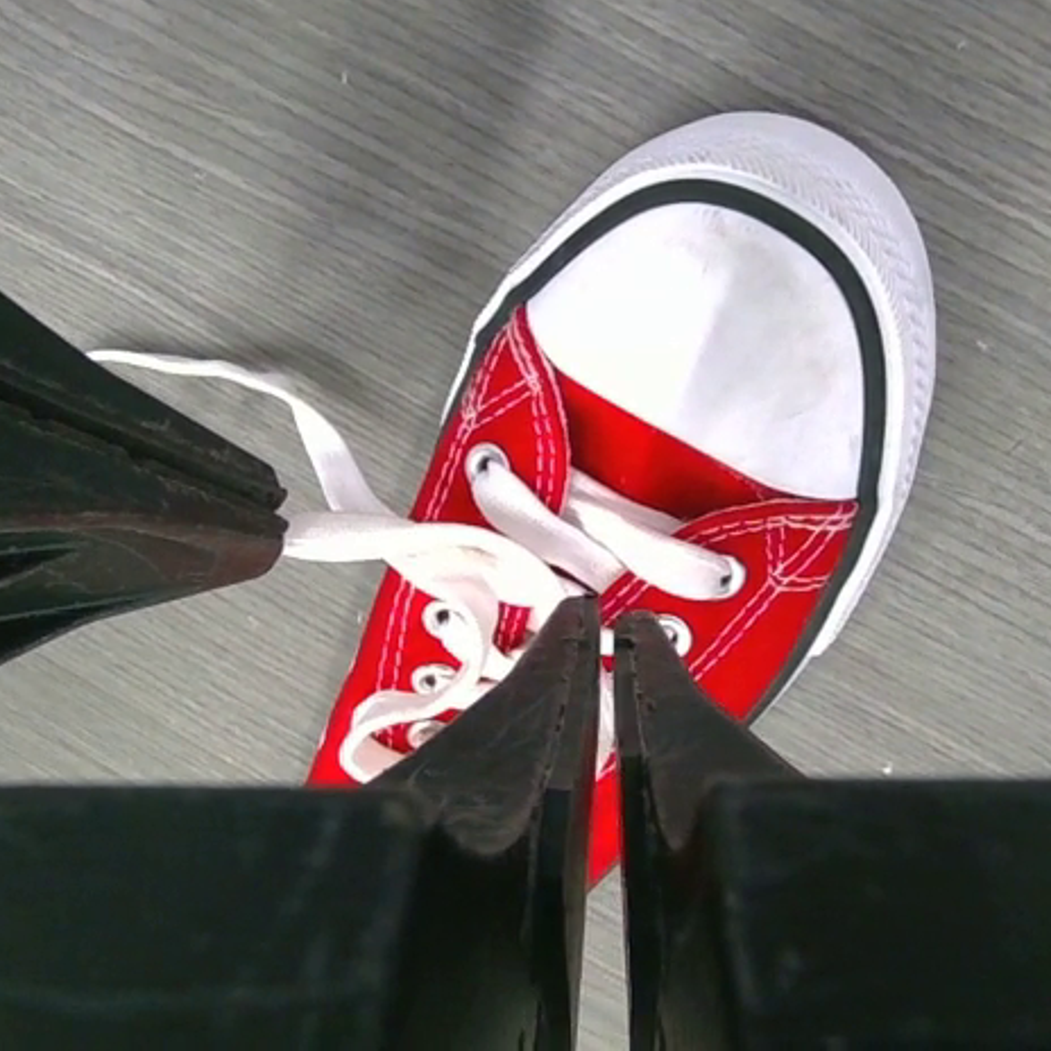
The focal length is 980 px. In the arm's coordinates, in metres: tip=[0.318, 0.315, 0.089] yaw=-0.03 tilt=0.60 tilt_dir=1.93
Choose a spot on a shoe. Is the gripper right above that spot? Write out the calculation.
Shoe: pixel (673, 463)
Spot straight below the gripper: (645, 551)
Gap right in the image ≈ 0.004 m
Gap up in the image ≈ 0.016 m
Image right, in the arm's axes = (cos(yaw), sin(yaw)) = (cos(-0.03), sin(-0.03)) = (1.000, -0.030)
Image up, in the arm's axes = (-sin(yaw), cos(yaw)) = (0.030, 1.000)
Move = gap right * image right + gap up * image up = 0.004 * (1.000, -0.030) + 0.016 * (0.030, 1.000) = (0.004, 0.016) m
New position = tip + move = (0.318, 0.315) + (0.004, 0.016) = (0.322, 0.331) m
Distance to move = sqrt(0.004^2 + 0.016^2) = 0.016 m
Lined up (within 0.02 m)? 0.016 < 0.02, so yes
